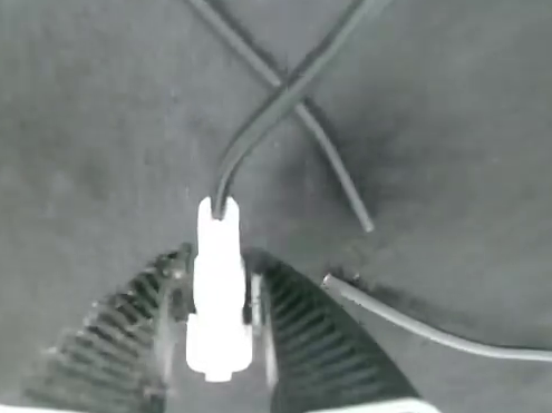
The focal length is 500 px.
Query: How far do you reckon pixel (x=457, y=241) is from pixel (x=176, y=393) (mm)?
Result: 130mm
Query: Pixel (x=544, y=285) is how far from pixel (x=55, y=291) (mm)?
Result: 166mm
Query: Quick one: depth of pixel (x=544, y=285) (mm)?
Result: 164mm
Query: Depth of pixel (x=55, y=291) from the viewer (mm)?
Result: 180mm
Query: How far away from the viewer does pixel (x=1, y=62) sit (mm)?
Result: 129mm
Query: How far do you reckon pixel (x=224, y=59) is from pixel (x=338, y=367) (mm)?
Result: 78mm
Query: Need depth of pixel (x=224, y=59) from the camera. Answer in mm.
Result: 126mm
Query: Compute the depth of pixel (x=338, y=367) in camera coordinates. Answer in mm.
Result: 92mm
